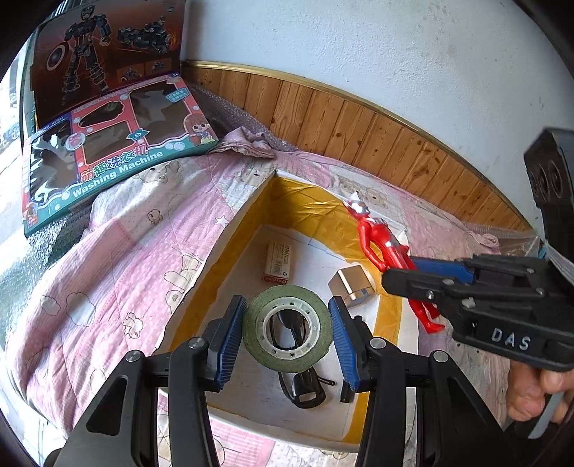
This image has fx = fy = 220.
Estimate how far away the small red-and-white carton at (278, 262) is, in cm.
34.8
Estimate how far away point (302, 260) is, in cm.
37.0
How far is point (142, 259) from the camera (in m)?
0.291
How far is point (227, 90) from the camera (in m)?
0.527
